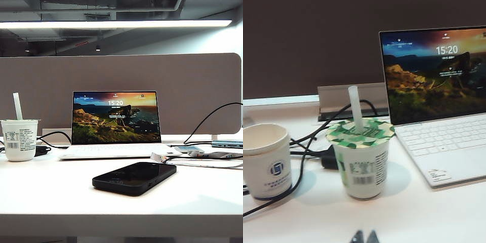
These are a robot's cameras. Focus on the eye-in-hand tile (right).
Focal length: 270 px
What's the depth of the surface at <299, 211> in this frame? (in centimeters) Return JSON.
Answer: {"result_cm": 37.7}
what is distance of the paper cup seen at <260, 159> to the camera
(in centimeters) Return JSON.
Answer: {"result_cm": 35.6}
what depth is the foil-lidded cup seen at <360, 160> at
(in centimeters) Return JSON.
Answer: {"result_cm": 34.6}
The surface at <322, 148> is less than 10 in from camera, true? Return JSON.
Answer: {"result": false}
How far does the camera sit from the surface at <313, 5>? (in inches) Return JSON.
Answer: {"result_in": 26.0}
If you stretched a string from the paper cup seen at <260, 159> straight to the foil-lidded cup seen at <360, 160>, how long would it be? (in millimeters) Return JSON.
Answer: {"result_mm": 123}
